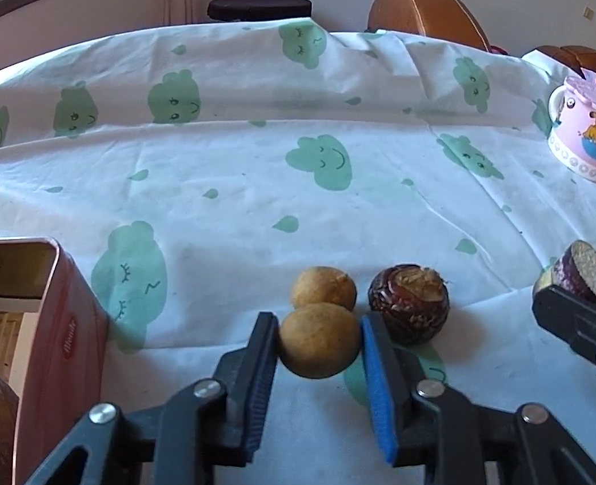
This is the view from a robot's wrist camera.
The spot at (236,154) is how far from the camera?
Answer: It's roughly 0.231 m from the lens.
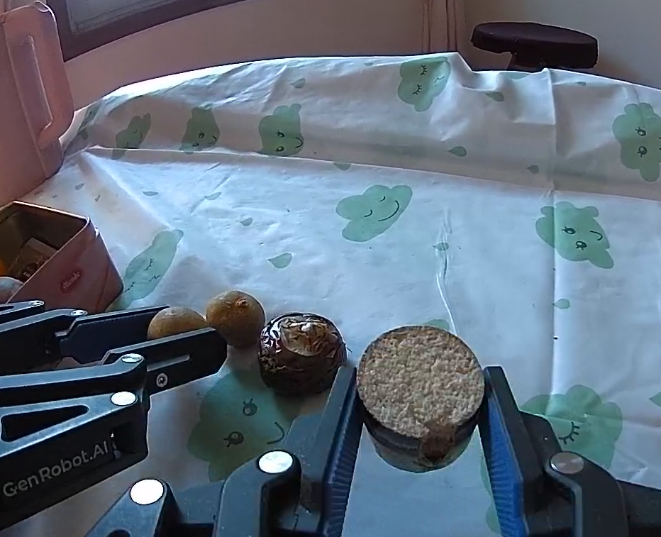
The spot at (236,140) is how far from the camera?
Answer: It's roughly 0.375 m from the lens.
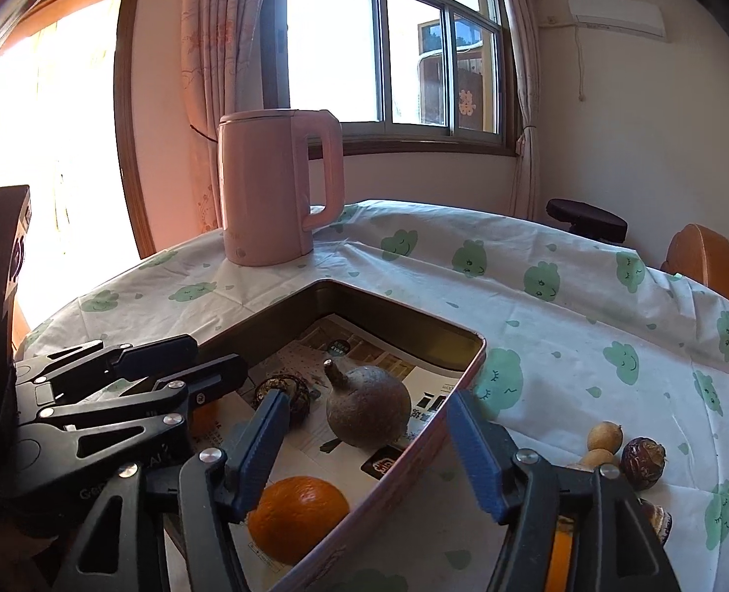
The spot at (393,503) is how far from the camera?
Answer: It's roughly 0.121 m from the lens.
